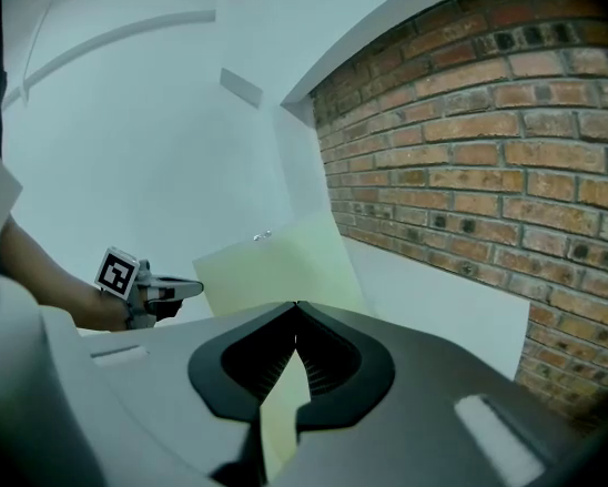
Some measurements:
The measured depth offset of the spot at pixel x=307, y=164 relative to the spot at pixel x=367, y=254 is ten centimetres.
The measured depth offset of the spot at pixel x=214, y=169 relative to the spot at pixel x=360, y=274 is twelve centimetres.
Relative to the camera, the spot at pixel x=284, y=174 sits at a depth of seventy centimetres.
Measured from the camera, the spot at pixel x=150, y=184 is fifty-five centimetres away.
